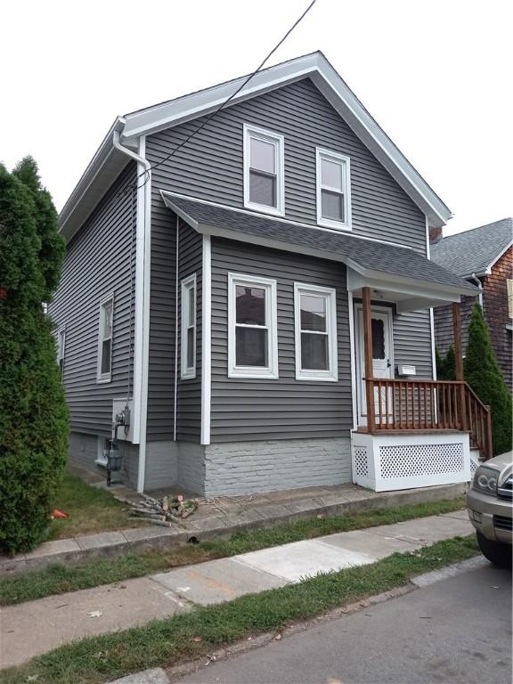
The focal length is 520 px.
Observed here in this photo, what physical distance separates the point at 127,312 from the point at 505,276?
39.5 ft

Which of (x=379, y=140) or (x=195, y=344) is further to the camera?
(x=379, y=140)

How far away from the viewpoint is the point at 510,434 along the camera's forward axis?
1176 cm

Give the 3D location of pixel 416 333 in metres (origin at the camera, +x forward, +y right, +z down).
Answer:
(10.88, 3.33, -0.18)

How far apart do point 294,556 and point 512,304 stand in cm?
1289

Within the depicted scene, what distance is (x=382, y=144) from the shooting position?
1109 centimetres

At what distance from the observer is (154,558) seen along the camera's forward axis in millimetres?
5383

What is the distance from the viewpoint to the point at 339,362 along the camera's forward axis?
8938 millimetres

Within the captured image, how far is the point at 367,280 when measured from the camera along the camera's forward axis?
8.67 metres

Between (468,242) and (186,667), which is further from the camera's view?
(468,242)

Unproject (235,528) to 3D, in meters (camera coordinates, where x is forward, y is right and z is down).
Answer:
(6.27, -0.25, 2.24)

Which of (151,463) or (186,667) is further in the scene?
(151,463)

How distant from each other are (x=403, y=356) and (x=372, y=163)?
14.0 ft

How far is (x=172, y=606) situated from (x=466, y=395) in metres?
7.80

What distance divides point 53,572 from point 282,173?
303 inches

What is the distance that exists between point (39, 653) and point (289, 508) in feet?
13.0

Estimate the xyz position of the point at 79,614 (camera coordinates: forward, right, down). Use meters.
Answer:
(4.03, -1.36, 2.11)

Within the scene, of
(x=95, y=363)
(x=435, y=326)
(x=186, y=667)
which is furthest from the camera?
(x=435, y=326)

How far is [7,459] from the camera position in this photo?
495 cm

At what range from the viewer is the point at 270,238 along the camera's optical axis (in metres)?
8.06

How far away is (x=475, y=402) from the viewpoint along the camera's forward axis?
10.3 m

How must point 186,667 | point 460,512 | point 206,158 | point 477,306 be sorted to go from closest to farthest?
point 186,667
point 460,512
point 206,158
point 477,306

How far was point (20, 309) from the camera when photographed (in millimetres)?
5297
